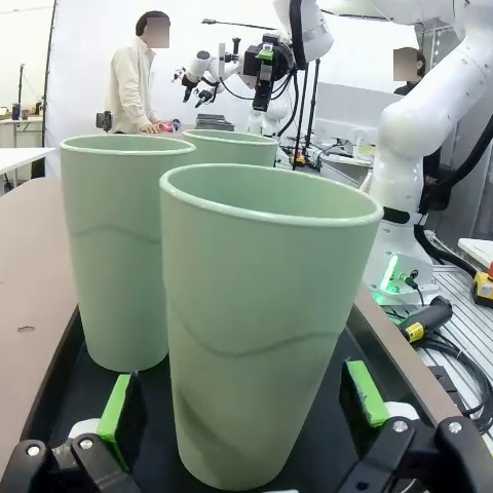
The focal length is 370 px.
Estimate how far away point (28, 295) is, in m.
0.324
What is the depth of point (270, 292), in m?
0.114
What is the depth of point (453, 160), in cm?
346.9
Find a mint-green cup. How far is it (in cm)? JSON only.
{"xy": [257, 236], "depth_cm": 10.6}
